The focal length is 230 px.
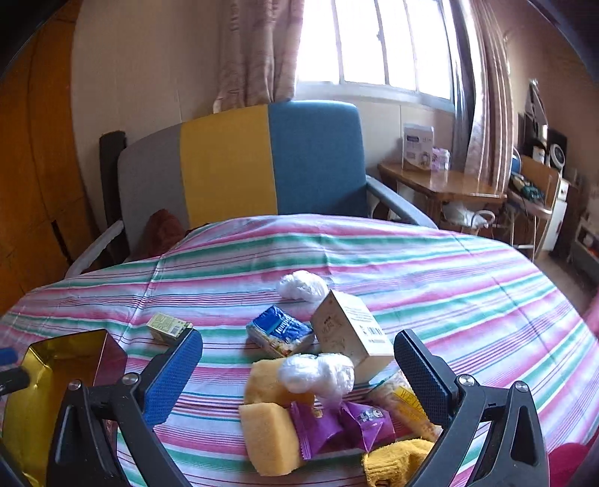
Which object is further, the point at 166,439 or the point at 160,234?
the point at 160,234

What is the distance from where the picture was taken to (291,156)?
0.830 m

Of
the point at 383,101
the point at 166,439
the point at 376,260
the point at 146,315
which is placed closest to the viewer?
the point at 166,439

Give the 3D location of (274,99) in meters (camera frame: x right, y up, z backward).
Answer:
(-0.102, 0.729, -0.840)

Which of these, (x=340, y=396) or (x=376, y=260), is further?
(x=376, y=260)

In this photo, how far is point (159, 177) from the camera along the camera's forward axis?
0.816m

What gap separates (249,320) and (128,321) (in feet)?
0.747

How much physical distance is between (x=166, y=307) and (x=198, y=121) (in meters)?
0.812

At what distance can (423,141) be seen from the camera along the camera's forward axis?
34.12 inches

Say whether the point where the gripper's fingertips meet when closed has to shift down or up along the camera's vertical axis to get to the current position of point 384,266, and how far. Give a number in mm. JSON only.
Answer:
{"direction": "up", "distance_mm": 29}

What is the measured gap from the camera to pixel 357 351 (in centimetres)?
20.2

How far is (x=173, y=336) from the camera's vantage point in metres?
0.256

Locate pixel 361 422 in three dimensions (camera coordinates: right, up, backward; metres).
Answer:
(0.055, -0.138, -0.158)

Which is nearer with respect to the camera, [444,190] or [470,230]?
[444,190]

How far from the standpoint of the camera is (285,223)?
1.447 ft

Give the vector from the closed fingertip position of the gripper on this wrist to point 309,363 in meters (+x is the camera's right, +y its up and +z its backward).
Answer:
(0.009, -0.055, -0.066)

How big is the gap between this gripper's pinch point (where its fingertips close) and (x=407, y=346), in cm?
6.2

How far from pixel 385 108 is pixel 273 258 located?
1164 millimetres

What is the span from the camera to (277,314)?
295 mm

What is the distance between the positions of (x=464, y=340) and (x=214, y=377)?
338 millimetres

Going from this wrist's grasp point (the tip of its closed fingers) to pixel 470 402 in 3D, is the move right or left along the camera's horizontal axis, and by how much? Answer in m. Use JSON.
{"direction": "right", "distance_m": 0.055}

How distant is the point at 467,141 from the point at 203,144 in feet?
4.978

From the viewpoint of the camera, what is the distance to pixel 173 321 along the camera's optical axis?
0.276 m

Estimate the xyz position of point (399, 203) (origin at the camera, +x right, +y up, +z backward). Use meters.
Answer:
(0.336, 0.195, -0.694)

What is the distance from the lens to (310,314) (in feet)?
1.072

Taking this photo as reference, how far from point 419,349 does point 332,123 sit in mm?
939

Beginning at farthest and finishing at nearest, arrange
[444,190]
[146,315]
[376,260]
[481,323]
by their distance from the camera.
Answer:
[444,190] → [376,260] → [146,315] → [481,323]
